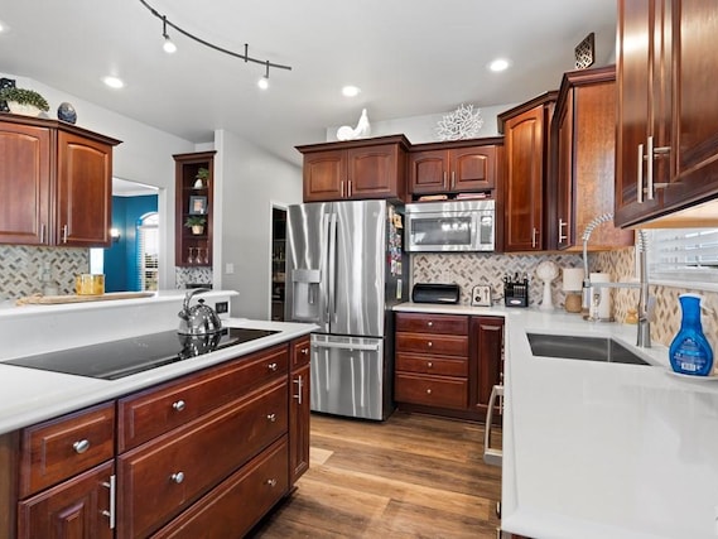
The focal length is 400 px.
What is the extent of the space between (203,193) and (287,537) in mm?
3813

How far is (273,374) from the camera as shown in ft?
6.29

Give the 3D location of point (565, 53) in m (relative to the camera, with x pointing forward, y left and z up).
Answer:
(2.73, -1.43, 1.50)

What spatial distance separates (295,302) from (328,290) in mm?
356

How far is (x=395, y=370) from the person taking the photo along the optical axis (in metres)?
3.49

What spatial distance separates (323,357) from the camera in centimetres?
346

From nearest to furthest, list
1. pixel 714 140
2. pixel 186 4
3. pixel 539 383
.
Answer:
pixel 714 140, pixel 539 383, pixel 186 4

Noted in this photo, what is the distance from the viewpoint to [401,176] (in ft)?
11.7

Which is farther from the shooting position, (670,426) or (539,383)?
(539,383)

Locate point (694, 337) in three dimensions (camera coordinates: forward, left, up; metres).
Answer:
(1.23, -1.05, -0.21)

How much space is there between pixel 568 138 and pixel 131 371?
7.89 feet

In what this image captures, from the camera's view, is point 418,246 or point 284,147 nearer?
point 418,246

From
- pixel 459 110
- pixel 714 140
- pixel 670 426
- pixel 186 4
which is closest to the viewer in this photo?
pixel 714 140

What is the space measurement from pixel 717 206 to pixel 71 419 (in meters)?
1.63

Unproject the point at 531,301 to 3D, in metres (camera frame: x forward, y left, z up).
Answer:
(3.61, -1.58, -0.29)

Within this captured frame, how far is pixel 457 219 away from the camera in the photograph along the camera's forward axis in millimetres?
3496

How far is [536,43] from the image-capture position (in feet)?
8.57

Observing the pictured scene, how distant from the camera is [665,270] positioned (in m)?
1.85

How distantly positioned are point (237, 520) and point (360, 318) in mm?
1861

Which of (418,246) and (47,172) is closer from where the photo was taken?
(47,172)

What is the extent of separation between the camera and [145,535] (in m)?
1.26

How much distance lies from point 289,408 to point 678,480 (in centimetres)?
173

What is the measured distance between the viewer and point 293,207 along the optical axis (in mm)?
3579
